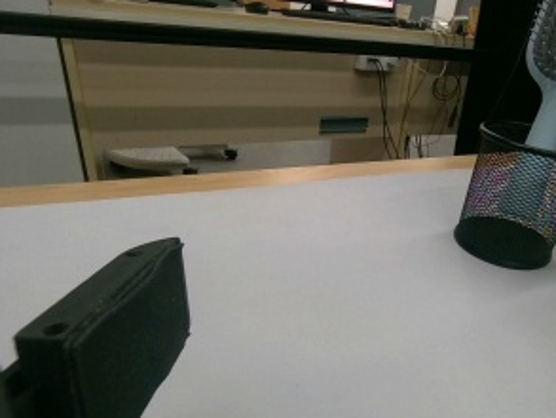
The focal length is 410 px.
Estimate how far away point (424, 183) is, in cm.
47.2
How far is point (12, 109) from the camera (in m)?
1.067
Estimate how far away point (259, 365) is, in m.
0.210
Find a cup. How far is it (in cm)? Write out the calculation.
Location: (528, 177)
Opposite edges: (505, 267), (536, 150)
Size in pixels = sqrt((536 - 505)**2 + (267 - 150)**2) = 121 px
Physical size ~ 9.3 cm
Depth = focal length * physical size / size in pixels = 410 * 9.3 / 121 = 31.5 cm
